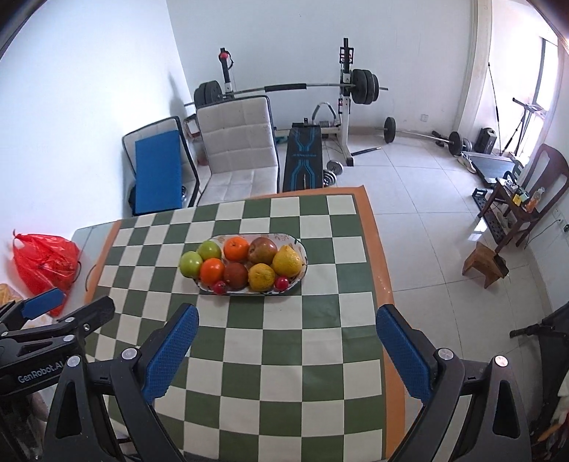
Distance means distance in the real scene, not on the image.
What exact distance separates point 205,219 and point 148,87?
141.8 cm

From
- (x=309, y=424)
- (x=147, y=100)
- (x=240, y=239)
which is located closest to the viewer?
(x=309, y=424)

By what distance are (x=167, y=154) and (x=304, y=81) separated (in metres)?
1.50

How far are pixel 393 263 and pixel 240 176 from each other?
1.05m

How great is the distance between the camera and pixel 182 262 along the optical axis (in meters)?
0.47

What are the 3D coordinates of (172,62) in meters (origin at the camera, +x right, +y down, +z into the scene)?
(-1.012, -1.541, 1.444)

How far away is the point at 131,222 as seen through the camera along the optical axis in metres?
0.68

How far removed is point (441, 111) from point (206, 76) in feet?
8.40

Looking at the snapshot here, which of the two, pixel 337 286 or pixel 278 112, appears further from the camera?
pixel 278 112

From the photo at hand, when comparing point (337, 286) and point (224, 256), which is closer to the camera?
point (337, 286)

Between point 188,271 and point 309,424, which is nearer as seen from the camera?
point 309,424

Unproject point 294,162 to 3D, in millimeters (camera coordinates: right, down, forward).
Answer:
(74, -538, 1718)

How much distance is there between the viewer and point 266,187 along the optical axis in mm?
1163

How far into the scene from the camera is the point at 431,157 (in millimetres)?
1970

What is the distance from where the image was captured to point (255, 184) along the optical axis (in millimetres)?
1188

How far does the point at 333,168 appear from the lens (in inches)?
69.34

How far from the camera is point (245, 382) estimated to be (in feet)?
1.20

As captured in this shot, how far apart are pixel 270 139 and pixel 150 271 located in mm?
895

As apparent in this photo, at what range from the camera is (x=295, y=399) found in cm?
33.9

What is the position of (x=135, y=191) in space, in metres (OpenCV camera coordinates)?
(-0.905, -0.252, 1.156)

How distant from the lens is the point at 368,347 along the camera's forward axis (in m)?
0.39

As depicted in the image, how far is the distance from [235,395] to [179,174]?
107.5 centimetres

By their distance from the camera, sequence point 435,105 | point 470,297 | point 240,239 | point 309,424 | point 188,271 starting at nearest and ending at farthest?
point 309,424 < point 188,271 < point 240,239 < point 470,297 < point 435,105
